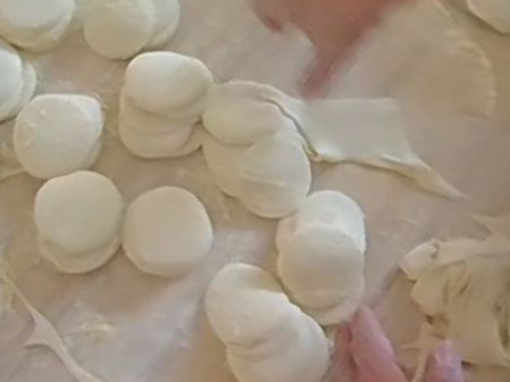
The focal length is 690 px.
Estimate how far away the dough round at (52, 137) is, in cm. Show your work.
Opposite edges: (11, 137), (103, 137)
Actual span: about 6.9 cm
Span in the image = 103 - 11 = 92 px
Distance = focal length * actual span / span in the image = 690 * 6.9 / 92 = 51.8 cm
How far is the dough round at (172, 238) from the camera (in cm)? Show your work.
Opposite edges: (168, 185), (168, 279)
Actual span: about 6.9 cm
Span in the image = 279 - 185 = 94 px
Distance = focal length * actual span / span in the image = 690 * 6.9 / 94 = 50.6 cm
